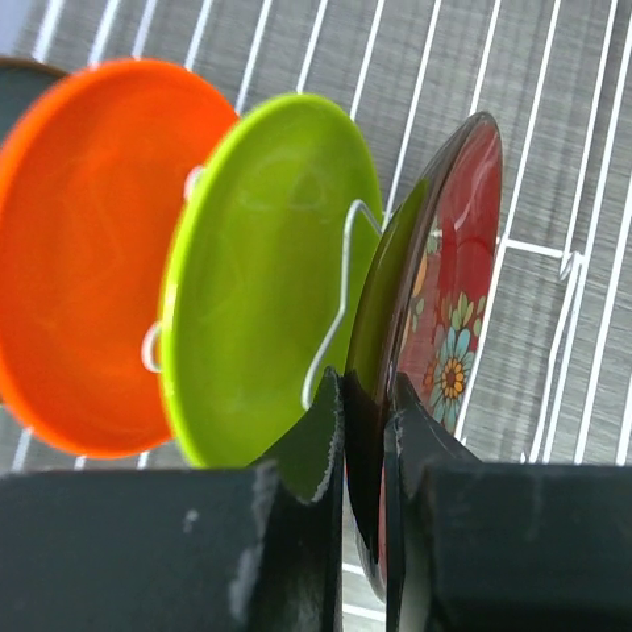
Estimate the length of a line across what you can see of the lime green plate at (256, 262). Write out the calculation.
Actual size: about 12.9 cm
Edge pixels: (186, 457), (326, 99)
Apparent size = sqrt((326 - 186)^2 + (457 - 99)^2) = 384 px
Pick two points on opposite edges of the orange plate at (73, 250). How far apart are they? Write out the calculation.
Actual size: about 12.4 cm
Edge pixels: (47, 443), (127, 60)
Apparent size = sqrt((127 - 47)^2 + (443 - 60)^2) = 391 px
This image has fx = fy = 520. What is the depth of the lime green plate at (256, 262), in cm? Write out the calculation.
Distance = focal length * actual size / apparent size = 520 * 12.9 / 384 = 17.5 cm
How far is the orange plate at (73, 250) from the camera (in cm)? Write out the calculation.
Distance = focal length * actual size / apparent size = 520 * 12.4 / 391 = 16.5 cm
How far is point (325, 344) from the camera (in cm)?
20.3
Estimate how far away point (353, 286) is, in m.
0.213
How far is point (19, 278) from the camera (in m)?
0.145
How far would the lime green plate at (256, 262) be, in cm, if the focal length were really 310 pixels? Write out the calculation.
Distance = focal length * actual size / apparent size = 310 * 12.9 / 384 = 10.4 cm
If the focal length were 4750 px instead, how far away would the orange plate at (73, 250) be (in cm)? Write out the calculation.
Distance = focal length * actual size / apparent size = 4750 * 12.4 / 391 = 150.6 cm
